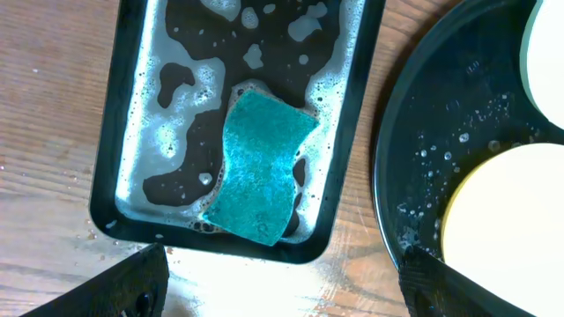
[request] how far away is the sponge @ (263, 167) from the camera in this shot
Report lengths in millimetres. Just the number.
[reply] 232
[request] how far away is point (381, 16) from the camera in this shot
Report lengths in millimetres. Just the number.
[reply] 244
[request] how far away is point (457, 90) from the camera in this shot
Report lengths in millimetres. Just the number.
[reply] 275
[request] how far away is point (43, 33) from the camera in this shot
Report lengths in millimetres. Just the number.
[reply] 222
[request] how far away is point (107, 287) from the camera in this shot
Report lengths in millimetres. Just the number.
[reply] 65
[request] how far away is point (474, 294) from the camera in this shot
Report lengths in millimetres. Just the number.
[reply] 63
